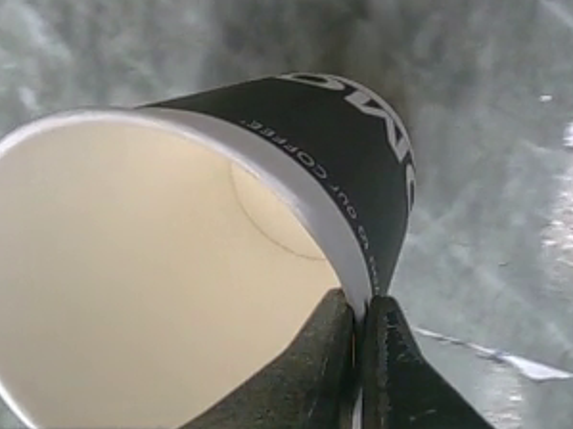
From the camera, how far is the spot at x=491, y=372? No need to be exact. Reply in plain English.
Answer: About 0.27 m.
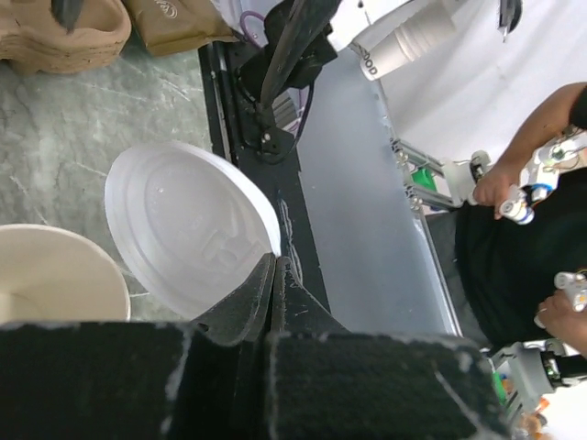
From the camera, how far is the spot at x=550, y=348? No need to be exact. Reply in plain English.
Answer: About 0.89 m.
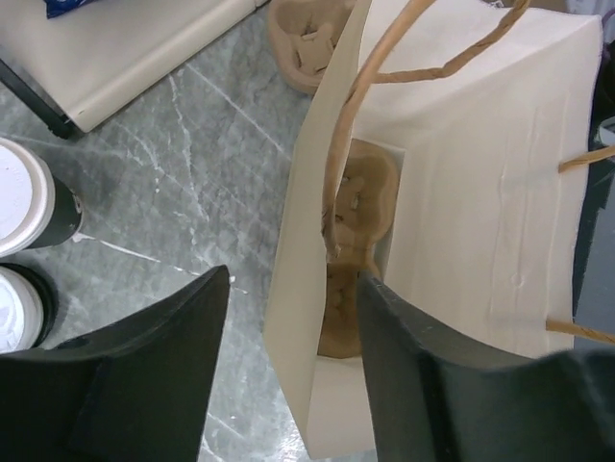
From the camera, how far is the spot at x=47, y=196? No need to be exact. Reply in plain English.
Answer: About 0.28 m.
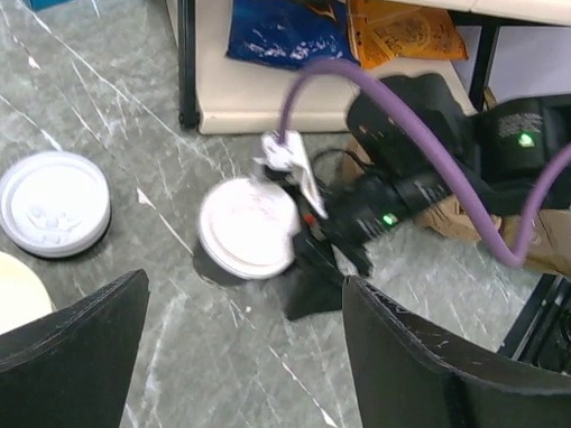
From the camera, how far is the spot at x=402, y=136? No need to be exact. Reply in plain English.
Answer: About 0.32 m.
